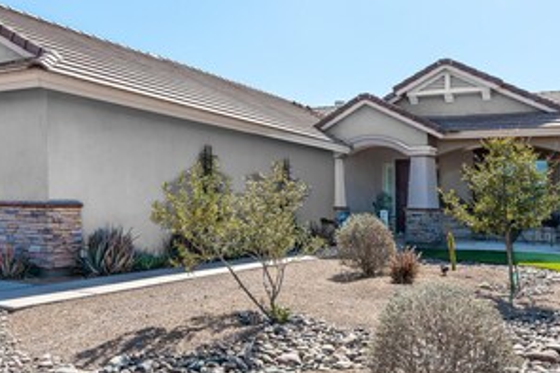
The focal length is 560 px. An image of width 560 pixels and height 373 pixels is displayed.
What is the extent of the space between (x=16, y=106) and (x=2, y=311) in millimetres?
4949

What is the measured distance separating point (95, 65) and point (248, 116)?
4.50m

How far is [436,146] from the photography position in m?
17.5

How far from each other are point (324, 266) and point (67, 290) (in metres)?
5.40

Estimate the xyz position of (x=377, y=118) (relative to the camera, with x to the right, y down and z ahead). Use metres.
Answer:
(3.18, -2.14, 17.97)

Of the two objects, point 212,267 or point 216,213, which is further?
point 212,267

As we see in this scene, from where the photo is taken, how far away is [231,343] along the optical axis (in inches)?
252

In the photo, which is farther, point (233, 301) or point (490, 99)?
point (490, 99)

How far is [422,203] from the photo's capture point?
16.9 metres

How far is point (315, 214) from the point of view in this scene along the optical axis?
772 inches

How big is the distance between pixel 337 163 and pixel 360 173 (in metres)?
2.03

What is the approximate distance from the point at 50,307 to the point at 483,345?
636 cm

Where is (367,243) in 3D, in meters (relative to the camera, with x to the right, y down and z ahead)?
(1.79, 1.15, 11.07)

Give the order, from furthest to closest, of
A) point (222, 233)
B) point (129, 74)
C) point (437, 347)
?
point (129, 74)
point (222, 233)
point (437, 347)

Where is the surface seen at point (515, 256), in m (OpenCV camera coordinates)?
(6.09, 1.81, 13.93)

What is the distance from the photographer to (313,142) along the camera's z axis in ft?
57.4

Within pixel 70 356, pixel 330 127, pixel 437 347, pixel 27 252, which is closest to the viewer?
pixel 437 347

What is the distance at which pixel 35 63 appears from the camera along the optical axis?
10.6 m

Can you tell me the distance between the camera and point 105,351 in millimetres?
6342

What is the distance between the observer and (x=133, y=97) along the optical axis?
12.3m

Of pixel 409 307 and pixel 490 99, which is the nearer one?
pixel 409 307

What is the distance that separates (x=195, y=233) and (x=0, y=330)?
2.72m

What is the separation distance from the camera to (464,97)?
63.3 feet
